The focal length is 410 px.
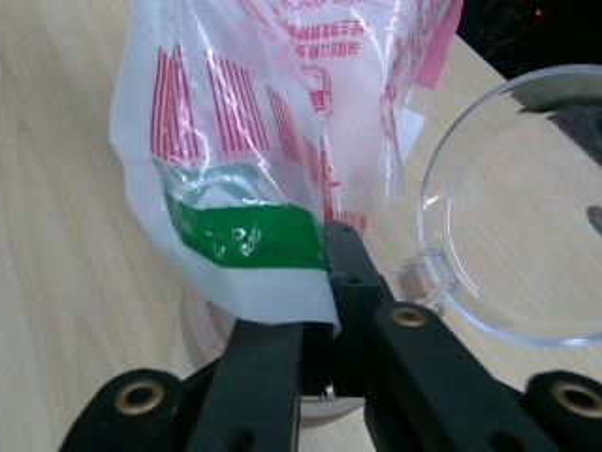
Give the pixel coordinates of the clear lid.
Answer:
[540,202]

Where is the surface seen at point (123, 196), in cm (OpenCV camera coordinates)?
(-11.2, -1.8, 25.0)

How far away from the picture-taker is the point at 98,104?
28.7 centimetres

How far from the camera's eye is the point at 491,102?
0.448ft

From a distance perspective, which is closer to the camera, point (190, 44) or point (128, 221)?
point (190, 44)

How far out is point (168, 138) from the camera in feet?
0.253

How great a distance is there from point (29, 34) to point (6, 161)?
133mm

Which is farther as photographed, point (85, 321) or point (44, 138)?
point (44, 138)

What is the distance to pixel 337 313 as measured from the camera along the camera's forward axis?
0.268 feet

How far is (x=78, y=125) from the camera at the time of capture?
0.888ft

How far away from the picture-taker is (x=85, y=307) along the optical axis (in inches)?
8.07

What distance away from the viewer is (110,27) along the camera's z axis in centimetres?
34.1

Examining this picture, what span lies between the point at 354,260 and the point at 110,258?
17.7 centimetres

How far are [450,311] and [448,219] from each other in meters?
0.145

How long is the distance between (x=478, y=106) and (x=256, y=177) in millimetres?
94

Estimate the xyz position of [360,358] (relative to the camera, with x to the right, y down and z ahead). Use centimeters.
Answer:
(1.1, 2.6, 8.1)

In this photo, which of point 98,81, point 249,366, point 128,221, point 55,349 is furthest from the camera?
point 98,81

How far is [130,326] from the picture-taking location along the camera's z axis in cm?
20.7
